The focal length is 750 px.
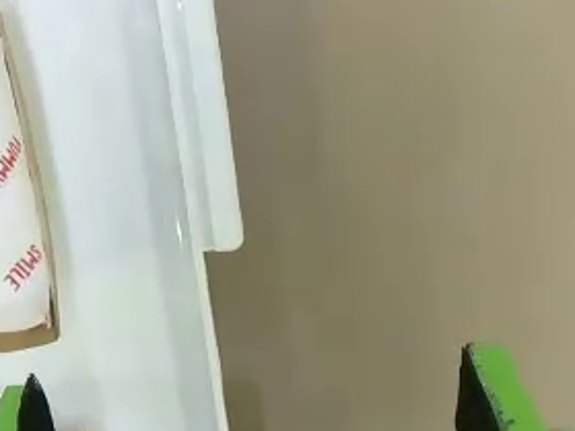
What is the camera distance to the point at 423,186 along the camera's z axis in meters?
0.297

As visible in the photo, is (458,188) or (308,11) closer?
(308,11)

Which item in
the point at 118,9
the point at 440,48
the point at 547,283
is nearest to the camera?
the point at 118,9

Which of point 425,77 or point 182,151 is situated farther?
point 425,77

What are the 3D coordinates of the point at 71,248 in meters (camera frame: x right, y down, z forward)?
(-0.083, 0.013, 0.279)

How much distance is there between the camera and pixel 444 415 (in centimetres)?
33.7

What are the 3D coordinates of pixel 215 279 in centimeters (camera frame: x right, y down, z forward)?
(-2.9, 2.6, 30.0)

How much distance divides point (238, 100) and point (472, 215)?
0.356 feet

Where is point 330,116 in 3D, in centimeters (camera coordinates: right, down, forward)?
(1.7, -3.7, 28.3)

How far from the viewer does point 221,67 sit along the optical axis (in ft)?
0.815

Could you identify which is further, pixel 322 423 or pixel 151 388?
pixel 322 423

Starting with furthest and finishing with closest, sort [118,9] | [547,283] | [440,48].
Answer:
[547,283]
[440,48]
[118,9]

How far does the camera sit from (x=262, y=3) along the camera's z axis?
0.266m

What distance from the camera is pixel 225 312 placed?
0.306 metres

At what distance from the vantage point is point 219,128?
0.254 m

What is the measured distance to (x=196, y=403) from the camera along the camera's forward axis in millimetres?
305

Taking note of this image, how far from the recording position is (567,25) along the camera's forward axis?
0.282 meters

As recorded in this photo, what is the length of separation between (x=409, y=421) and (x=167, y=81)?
0.190 metres

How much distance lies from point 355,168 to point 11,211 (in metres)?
0.134

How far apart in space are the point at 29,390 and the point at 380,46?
19.3cm

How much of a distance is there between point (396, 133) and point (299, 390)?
0.391ft

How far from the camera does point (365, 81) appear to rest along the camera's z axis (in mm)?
280

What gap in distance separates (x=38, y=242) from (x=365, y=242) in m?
0.130
